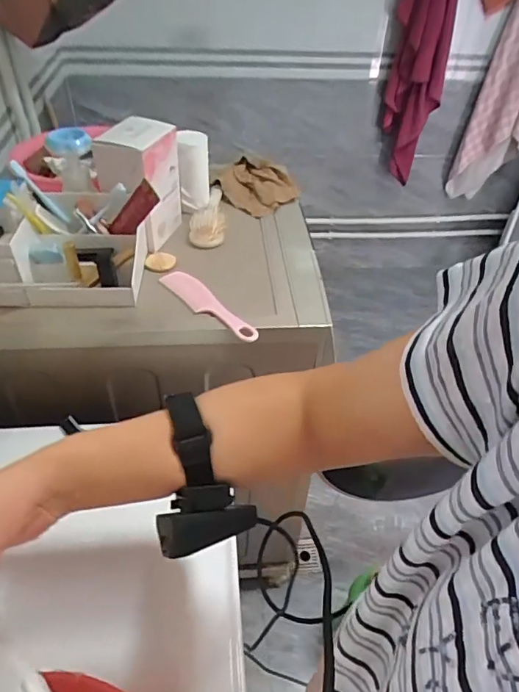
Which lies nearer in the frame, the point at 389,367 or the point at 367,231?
the point at 389,367

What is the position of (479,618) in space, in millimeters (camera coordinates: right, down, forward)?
(98, 121, 216)

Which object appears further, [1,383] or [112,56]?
[112,56]

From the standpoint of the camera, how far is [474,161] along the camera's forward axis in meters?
1.87

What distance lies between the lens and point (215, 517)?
14.17 inches

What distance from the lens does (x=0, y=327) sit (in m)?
0.72

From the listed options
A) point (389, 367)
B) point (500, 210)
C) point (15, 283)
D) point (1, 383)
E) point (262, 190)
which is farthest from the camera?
point (500, 210)

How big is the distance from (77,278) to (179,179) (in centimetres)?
26.0

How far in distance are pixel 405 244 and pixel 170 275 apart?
160.5 centimetres

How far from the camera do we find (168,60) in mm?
1348

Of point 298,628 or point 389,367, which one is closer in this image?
point 389,367

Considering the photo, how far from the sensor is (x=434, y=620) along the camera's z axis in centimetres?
24.0

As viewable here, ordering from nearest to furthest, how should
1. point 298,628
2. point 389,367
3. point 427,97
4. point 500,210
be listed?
point 389,367, point 298,628, point 427,97, point 500,210

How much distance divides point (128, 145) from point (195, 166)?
0.573 ft

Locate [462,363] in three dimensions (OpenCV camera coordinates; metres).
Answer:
(0.107, 0.010, 0.258)

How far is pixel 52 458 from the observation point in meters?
0.33

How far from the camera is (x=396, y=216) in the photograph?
6.699 feet

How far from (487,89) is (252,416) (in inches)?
70.07

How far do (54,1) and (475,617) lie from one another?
52.07 inches

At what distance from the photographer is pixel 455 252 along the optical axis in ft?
7.28

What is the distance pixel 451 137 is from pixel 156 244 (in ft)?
4.49

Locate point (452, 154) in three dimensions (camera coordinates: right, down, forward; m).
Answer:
(0.724, -0.718, 1.832)

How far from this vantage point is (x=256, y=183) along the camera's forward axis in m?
0.98
